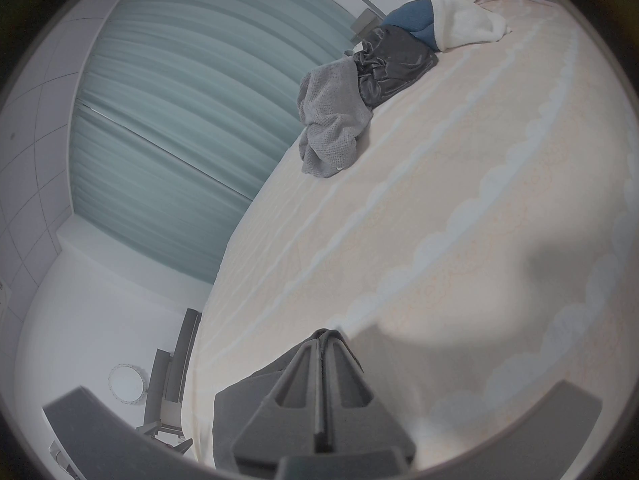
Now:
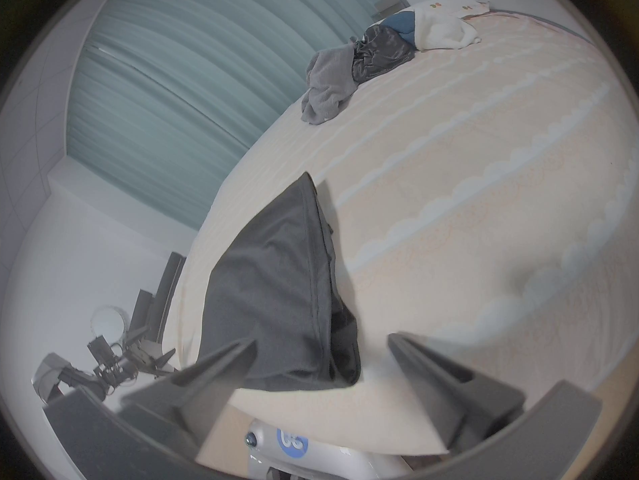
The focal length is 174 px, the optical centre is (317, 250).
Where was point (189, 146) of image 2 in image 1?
[192, 203]
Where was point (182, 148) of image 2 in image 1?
[185, 206]
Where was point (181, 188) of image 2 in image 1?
[190, 245]
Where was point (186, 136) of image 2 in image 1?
[188, 194]
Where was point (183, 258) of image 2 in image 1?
[199, 314]
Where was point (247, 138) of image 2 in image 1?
[249, 190]
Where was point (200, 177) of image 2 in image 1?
[207, 233]
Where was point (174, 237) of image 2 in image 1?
[187, 293]
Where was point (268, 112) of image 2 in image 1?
[265, 160]
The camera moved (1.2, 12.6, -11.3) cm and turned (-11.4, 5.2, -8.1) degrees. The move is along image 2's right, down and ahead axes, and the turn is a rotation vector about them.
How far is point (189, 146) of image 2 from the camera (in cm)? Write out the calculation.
Same point in image 1: (192, 203)
Lens distortion: too large to triangulate
Depth ≈ 130.7 cm
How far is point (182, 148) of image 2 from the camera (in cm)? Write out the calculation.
Same point in image 1: (185, 206)
Lens distortion: too large to triangulate
Depth ≈ 130.4 cm
